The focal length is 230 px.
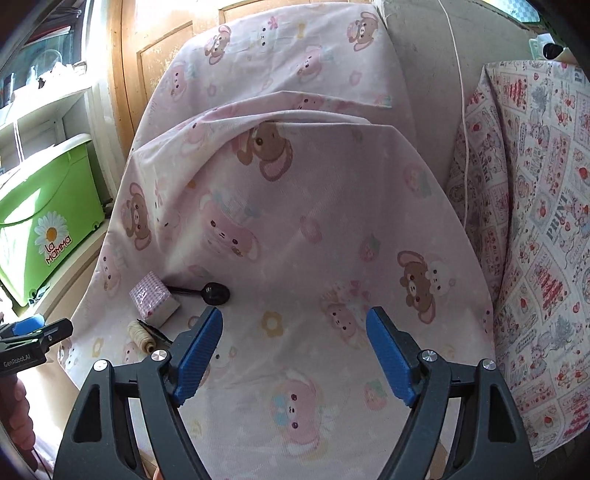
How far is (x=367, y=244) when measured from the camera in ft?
0.703

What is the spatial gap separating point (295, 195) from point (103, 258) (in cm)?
31.1

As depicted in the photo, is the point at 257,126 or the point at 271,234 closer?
the point at 257,126

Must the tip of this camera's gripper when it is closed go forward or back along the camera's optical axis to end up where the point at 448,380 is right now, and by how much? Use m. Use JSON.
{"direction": "back", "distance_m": 0.075}

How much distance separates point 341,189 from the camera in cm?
18.3

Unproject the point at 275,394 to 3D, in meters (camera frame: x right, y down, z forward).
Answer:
(-0.018, 0.134, 0.178)

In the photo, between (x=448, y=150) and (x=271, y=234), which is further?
(x=448, y=150)

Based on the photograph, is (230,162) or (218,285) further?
(218,285)

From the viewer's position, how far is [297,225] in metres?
0.206

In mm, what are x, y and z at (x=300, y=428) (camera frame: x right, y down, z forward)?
(5, 153, 149)

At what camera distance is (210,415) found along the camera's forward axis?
15.8 cm

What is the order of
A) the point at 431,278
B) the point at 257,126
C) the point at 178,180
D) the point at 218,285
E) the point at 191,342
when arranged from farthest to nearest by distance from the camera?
the point at 218,285
the point at 431,278
the point at 178,180
the point at 257,126
the point at 191,342

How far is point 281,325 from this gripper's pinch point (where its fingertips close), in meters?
0.124

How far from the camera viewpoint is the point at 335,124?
0.498ft

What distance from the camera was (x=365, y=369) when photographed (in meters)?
0.189

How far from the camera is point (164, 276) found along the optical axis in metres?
0.293

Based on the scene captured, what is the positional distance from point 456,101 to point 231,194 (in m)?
0.369

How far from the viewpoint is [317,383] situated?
7.23 inches

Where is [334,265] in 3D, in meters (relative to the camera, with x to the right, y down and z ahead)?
(0.040, 0.017, 0.226)

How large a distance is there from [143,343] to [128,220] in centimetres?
18.4

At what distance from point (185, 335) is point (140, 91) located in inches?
31.16

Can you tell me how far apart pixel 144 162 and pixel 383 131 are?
26.2cm

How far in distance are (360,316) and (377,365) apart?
0.063 metres

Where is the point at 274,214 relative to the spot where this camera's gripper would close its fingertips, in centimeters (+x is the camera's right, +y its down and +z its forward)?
(-1.9, -6.7, 7.2)

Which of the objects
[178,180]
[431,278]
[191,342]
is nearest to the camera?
[191,342]

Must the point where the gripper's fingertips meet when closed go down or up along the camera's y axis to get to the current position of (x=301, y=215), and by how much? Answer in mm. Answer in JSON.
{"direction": "up", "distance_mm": 66}

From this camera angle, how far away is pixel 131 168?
0.839 ft
